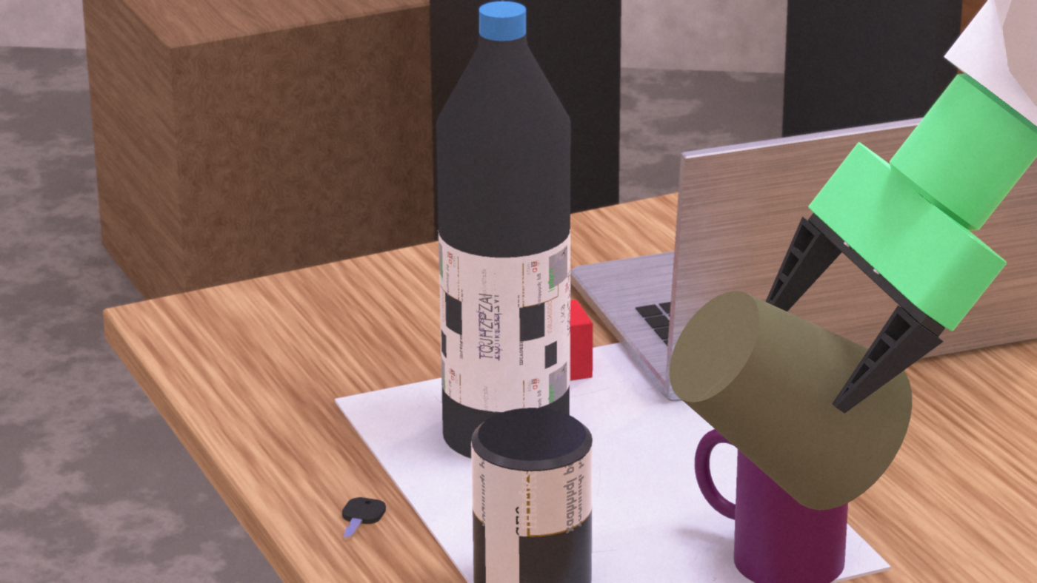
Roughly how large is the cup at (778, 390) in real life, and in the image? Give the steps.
Physical size ≈ 12.4 cm
Opposite edges: (682, 331), (891, 461)
Size in the image = √((891 − 682)² + (461 − 331)²) = 246 px
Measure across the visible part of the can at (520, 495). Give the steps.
Physical size ≈ 7.3 cm
Opposite edges: (472, 495), (592, 495)
Size in the image = 592 − 472 = 120 px
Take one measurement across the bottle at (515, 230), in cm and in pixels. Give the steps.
Physical size ≈ 8.6 cm
Opposite edges: (438, 230), (569, 230)
Size in the image = 569 − 438 = 131 px
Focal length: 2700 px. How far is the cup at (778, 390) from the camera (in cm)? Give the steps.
Distance = focal length × physical size ÷ size in the image = 2700 × 12.4 ÷ 246 = 136.1 cm
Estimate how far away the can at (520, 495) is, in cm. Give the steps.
Distance = focal length × physical size ÷ size in the image = 2700 × 7.3 ÷ 120 = 164.2 cm
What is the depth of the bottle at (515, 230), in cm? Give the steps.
Distance = focal length × physical size ÷ size in the image = 2700 × 8.6 ÷ 131 = 177.3 cm
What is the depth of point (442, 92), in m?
3.56
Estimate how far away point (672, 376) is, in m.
1.37
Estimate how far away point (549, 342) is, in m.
1.81
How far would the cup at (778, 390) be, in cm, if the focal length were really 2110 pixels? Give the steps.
Distance = focal length × physical size ÷ size in the image = 2110 × 12.4 ÷ 246 = 106.4 cm
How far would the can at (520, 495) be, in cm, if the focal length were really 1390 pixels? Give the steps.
Distance = focal length × physical size ÷ size in the image = 1390 × 7.3 ÷ 120 = 84.6 cm
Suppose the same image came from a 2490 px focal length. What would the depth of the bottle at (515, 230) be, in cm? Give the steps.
Distance = focal length × physical size ÷ size in the image = 2490 × 8.6 ÷ 131 = 163.5 cm
